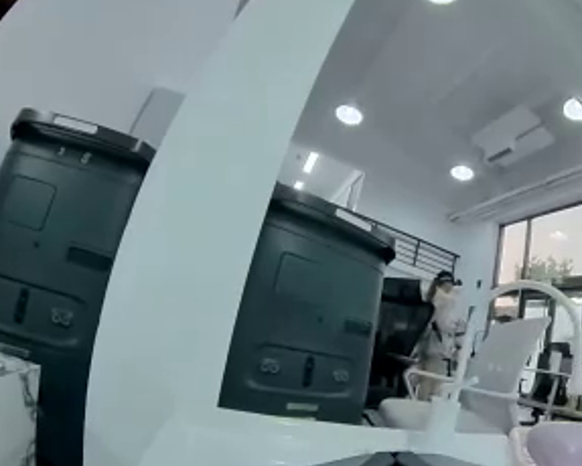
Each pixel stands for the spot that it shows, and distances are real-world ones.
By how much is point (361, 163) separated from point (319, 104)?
148.2 centimetres

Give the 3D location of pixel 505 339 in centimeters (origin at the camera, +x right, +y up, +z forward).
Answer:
(89.9, -43.4, 102.6)

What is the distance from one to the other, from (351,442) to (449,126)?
6180 mm

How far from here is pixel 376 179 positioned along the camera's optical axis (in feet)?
21.828

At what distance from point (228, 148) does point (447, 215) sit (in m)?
7.263

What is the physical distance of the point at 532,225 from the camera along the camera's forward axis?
5.493 m

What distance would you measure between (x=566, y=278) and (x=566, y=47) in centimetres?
514.6

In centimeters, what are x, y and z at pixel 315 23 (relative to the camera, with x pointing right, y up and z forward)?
(3.1, 49.9, 69.8)

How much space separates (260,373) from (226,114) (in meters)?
0.605

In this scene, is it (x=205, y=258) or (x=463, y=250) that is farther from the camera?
(x=463, y=250)

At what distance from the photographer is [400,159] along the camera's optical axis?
21.172 feet

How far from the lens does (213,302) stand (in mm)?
509

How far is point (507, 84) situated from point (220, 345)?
5646 millimetres

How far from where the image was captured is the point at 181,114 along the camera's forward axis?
574 mm

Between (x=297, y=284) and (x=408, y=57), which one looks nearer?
(x=297, y=284)

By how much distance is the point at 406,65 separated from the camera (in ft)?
15.515

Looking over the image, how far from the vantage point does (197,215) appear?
0.536 meters

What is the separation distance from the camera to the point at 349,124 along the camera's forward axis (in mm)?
6340

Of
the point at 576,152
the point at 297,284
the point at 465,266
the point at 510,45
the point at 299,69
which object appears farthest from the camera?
the point at 465,266

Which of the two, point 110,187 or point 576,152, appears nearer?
point 110,187

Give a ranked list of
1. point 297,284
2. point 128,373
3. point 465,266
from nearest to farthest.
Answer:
point 128,373
point 297,284
point 465,266

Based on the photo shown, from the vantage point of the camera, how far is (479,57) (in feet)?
13.032

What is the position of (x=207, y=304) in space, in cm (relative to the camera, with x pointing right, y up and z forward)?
(-13.8, -11.3, 50.6)
